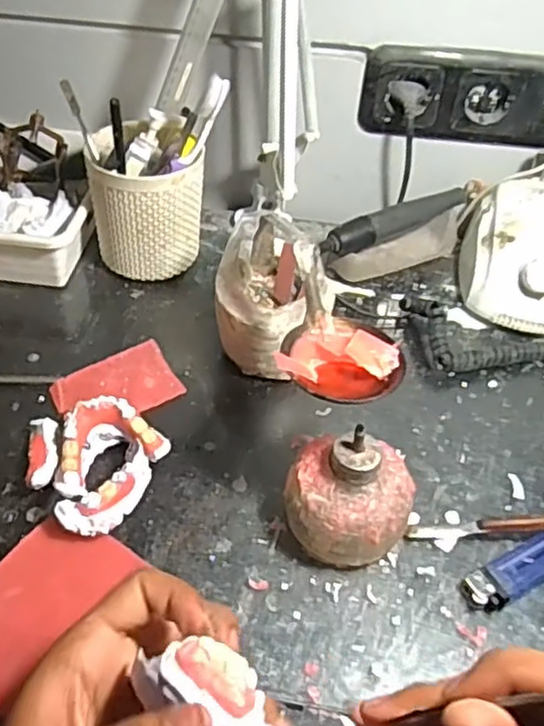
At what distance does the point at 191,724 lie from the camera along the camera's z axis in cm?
26.7

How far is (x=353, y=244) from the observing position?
602 millimetres

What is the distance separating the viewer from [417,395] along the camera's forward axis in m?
0.528

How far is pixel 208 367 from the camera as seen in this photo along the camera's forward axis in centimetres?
53.3

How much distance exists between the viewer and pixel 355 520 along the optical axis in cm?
39.8

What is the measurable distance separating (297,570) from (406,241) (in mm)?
350

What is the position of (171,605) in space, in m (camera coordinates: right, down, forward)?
(-0.046, 0.109, 0.314)

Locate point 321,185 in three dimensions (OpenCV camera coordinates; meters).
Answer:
(0.050, -0.180, 0.689)

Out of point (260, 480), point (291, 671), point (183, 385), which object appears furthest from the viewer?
point (183, 385)

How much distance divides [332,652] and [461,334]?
0.300 m

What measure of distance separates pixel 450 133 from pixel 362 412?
292 millimetres

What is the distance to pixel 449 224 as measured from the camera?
65.9cm

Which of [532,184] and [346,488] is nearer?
[346,488]

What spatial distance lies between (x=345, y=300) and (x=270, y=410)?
0.143 meters

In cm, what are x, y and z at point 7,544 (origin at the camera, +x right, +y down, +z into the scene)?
(-16.1, 11.0, 41.6)

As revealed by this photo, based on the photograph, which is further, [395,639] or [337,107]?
[337,107]

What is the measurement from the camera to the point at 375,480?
1.332 feet

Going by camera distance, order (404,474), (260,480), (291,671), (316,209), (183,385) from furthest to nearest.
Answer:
(316,209)
(183,385)
(260,480)
(404,474)
(291,671)

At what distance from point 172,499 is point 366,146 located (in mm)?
391

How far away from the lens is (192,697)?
10.91 inches

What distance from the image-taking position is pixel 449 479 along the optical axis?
0.477 meters

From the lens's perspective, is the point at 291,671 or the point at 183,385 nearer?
the point at 291,671

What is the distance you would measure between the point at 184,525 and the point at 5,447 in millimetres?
138
